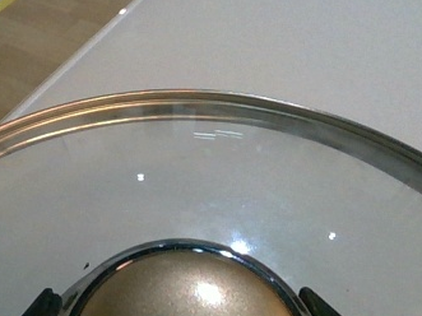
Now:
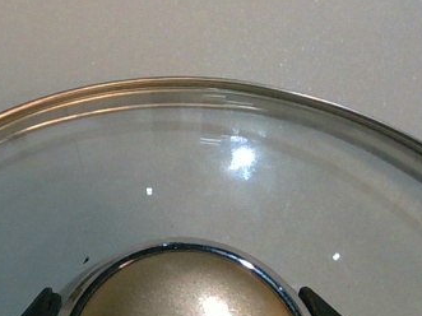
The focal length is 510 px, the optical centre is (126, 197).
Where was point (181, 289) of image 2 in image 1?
moved
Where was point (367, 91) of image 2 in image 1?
hidden
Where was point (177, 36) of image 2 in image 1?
hidden
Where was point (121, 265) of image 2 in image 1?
moved
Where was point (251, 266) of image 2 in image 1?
moved
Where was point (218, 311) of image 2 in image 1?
moved
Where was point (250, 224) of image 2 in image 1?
out of view
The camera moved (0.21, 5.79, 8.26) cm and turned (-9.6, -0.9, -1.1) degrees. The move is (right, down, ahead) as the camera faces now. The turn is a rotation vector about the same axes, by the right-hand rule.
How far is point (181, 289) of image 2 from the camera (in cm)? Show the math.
Same point in image 1: it moved, so can't triangulate
Depth by eye ~ 8.6 cm
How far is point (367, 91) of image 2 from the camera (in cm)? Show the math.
Same point in image 1: hidden, so can't triangulate
Depth by eye ~ 19.8 cm
